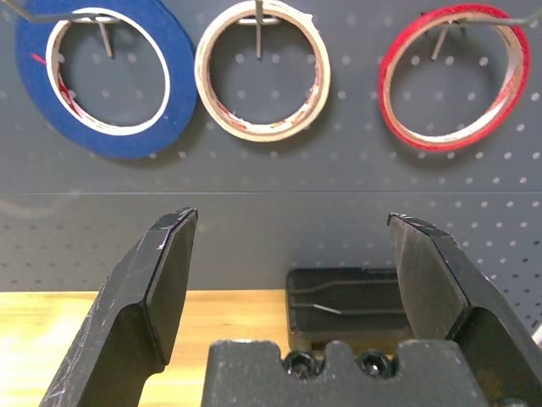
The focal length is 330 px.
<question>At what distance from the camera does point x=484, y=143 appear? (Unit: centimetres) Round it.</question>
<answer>Approx. 27 cm</answer>
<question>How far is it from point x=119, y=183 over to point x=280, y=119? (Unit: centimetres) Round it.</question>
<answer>Approx. 15 cm</answer>
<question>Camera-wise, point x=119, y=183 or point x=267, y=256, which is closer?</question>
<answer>Point x=119, y=183</answer>
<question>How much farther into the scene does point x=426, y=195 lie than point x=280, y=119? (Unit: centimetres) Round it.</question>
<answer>Approx. 5 cm</answer>
